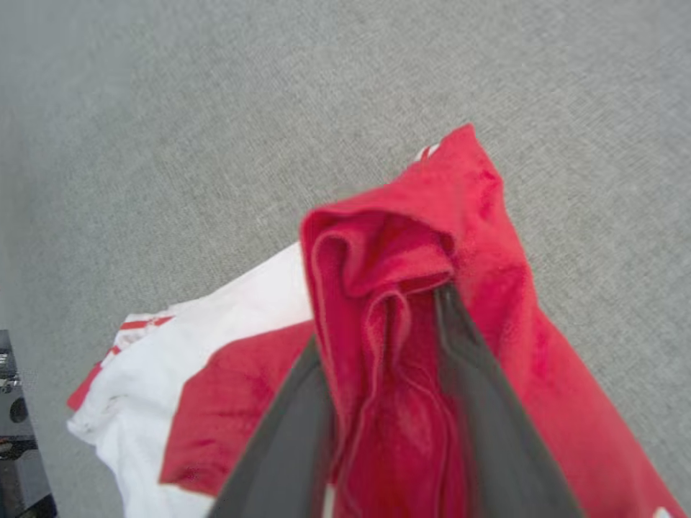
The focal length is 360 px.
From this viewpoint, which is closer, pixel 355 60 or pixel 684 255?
pixel 684 255

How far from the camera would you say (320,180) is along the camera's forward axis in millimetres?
167

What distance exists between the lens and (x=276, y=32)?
204 mm

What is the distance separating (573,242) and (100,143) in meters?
0.254

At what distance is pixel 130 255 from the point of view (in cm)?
18.6

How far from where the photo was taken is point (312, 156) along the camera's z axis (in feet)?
0.564

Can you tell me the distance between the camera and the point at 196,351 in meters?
0.137

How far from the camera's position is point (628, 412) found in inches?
4.37

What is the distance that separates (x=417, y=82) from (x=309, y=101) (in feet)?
0.181

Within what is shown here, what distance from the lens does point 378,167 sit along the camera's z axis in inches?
6.36

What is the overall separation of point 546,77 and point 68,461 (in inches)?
11.37

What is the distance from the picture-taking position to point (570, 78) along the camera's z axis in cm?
15.6

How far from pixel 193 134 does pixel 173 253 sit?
0.067 m

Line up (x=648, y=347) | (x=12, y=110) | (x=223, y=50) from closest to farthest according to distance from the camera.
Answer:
1. (x=648, y=347)
2. (x=223, y=50)
3. (x=12, y=110)

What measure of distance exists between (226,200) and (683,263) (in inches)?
7.81

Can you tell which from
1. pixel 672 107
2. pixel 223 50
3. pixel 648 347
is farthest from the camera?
pixel 223 50

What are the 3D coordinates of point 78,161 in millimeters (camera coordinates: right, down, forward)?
(-155, -57, 217)

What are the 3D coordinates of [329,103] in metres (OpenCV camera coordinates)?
(-0.008, -0.078, 0.179)

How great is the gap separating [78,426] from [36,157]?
0.585 feet

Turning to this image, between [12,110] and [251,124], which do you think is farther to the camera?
[12,110]

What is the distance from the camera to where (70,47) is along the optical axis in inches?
9.95

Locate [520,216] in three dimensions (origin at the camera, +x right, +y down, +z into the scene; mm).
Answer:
(72, -18, 140)

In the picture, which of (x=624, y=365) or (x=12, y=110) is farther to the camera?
(x=12, y=110)
